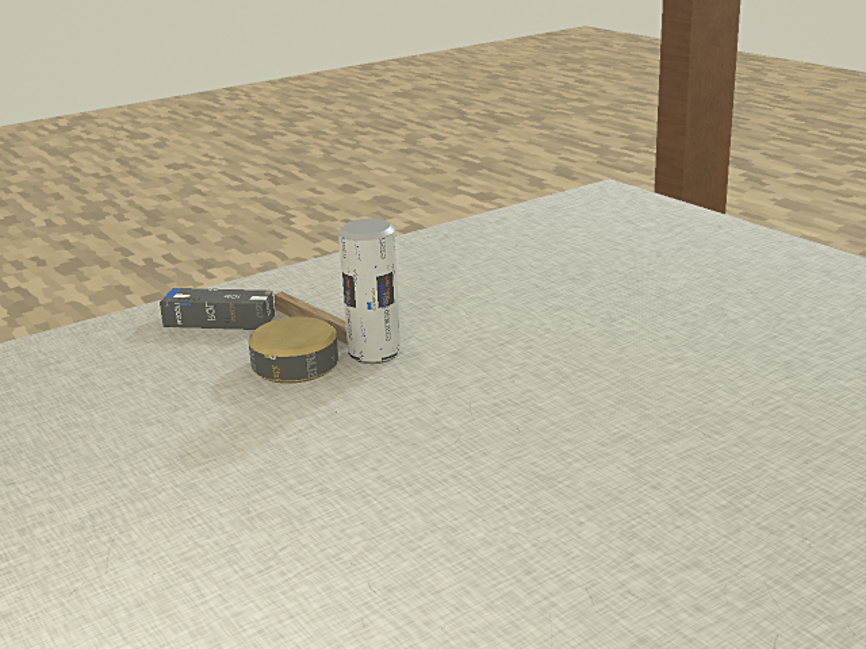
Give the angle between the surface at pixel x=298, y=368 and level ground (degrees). 90 degrees.
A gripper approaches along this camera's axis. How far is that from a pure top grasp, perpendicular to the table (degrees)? 66 degrees.
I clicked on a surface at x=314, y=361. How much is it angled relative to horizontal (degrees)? 90 degrees.
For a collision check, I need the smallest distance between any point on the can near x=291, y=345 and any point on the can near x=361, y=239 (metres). 0.010m.
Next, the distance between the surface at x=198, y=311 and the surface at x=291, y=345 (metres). 0.171m.
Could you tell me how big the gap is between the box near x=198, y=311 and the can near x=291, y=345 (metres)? 0.053m.
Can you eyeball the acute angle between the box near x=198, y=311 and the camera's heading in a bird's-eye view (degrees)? 80 degrees.
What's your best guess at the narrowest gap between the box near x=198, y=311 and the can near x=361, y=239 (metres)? 0.110m.
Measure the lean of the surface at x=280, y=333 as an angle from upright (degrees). 90 degrees.
